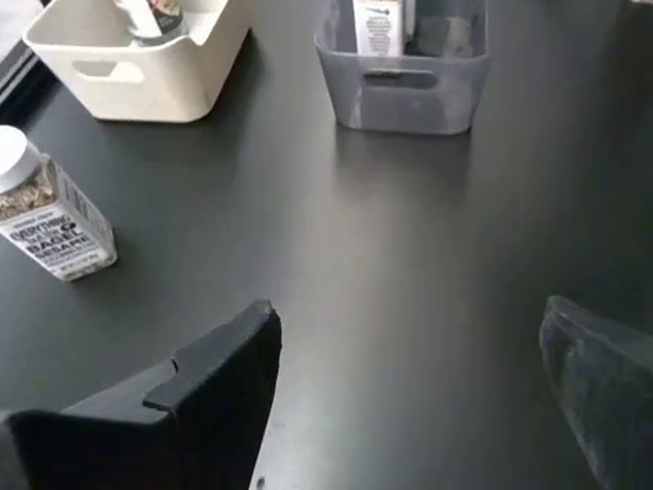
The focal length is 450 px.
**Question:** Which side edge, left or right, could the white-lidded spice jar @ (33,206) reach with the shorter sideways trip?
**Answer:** Left.

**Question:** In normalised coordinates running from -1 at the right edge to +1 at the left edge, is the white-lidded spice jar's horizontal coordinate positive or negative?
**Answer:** Positive.

